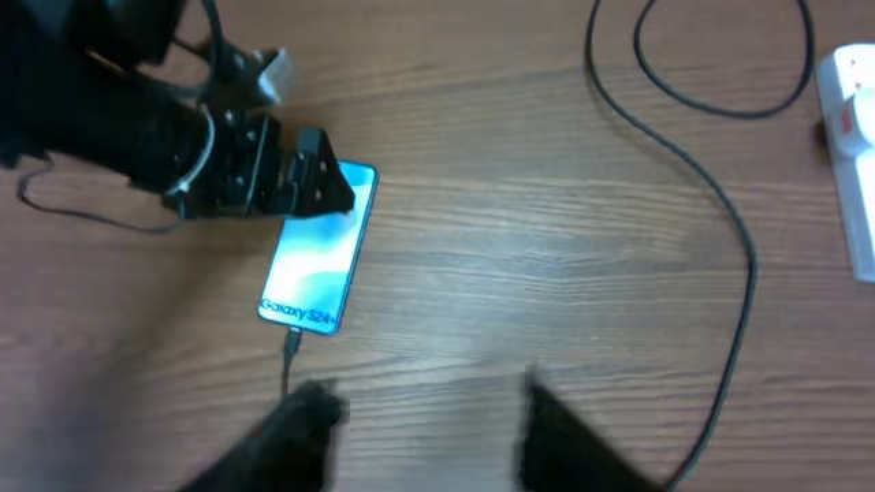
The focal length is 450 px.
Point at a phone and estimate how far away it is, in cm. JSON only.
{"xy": [302, 305], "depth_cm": 39.1}
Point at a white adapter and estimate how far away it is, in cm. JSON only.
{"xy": [845, 70], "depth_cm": 38.0}
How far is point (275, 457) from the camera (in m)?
0.06
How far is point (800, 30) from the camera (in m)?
0.42
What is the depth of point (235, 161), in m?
0.30
